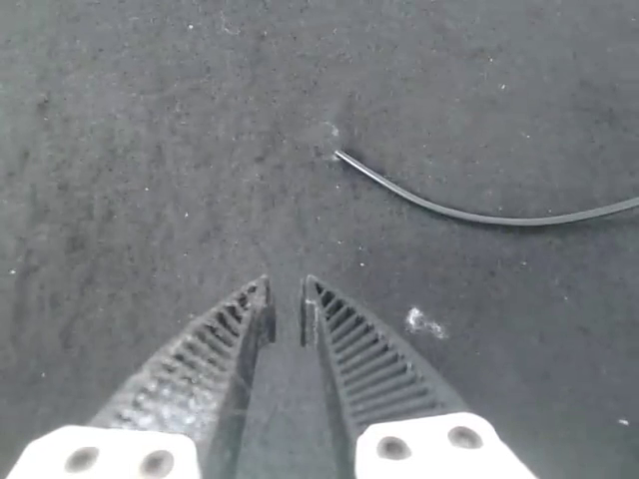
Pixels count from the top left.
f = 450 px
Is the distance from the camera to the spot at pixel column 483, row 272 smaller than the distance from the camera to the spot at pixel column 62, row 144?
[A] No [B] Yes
[B]

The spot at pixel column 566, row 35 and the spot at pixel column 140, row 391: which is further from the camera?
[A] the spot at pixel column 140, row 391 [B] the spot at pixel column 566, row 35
[B]

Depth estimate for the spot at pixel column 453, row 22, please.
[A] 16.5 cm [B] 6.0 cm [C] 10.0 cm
[A]

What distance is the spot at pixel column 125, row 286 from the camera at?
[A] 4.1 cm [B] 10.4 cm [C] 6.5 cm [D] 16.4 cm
[D]

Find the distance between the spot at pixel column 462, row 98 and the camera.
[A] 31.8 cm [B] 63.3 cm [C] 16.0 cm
[C]

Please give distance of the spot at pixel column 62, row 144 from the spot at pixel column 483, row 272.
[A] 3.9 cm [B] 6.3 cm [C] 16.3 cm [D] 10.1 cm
[C]

